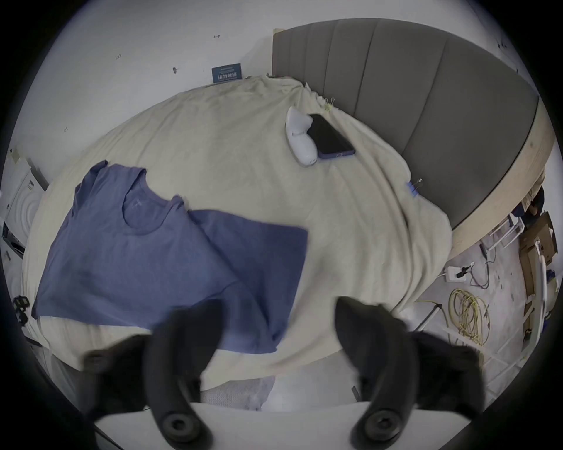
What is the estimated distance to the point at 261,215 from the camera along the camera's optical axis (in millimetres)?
213

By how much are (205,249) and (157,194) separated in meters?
0.162

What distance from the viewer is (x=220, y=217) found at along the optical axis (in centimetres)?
20.9

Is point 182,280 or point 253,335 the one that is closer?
point 253,335

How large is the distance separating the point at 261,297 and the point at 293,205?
0.122 meters

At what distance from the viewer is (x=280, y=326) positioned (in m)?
0.145

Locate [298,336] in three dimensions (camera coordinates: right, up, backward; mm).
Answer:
(17, -114, -145)

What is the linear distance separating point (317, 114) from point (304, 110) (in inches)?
1.43

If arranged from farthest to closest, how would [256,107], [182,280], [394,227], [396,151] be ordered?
[256,107] → [396,151] → [394,227] → [182,280]

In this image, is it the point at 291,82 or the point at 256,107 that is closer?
the point at 256,107

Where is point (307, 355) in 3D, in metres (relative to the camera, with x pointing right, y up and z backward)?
(0.026, -0.135, -0.137)

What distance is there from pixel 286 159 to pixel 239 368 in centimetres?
29.8

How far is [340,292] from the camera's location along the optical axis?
6.54 inches

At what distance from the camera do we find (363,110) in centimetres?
27.8

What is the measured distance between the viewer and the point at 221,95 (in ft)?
1.567

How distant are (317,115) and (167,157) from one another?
0.353m

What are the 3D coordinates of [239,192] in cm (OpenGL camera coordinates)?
(-6.2, 4.8, -23.3)

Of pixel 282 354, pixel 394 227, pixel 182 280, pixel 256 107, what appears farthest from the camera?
pixel 256 107

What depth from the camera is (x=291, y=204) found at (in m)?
0.221

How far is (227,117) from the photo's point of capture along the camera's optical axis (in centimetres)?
35.1

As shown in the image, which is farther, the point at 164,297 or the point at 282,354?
the point at 164,297

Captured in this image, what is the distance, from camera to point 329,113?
339mm

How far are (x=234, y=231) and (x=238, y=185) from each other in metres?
0.079
